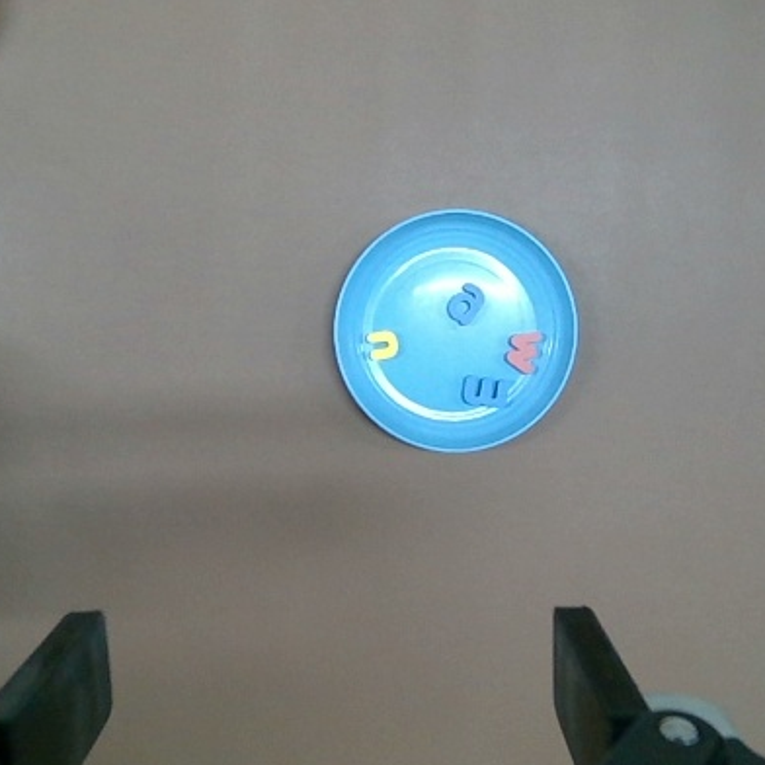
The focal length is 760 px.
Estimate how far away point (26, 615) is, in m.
0.66
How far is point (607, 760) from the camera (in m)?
0.10
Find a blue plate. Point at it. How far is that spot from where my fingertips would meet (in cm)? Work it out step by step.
Where the fingertips would meet: at (332, 619), depth ≈ 16.4 cm
Blue plate: at (453, 313), depth ≈ 63.0 cm
Ahead = object depth - fingertip depth = 63.0 - 16.4 = 46.6 cm
Right of the fingertips ≈ 7.0 cm
Down from the fingertips ≈ -8.6 cm
Distance = √(ahead² + right² + down²) = √(46.6² + 7.0² + (-8.6)²) = 47.9 cm
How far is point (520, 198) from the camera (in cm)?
63.0
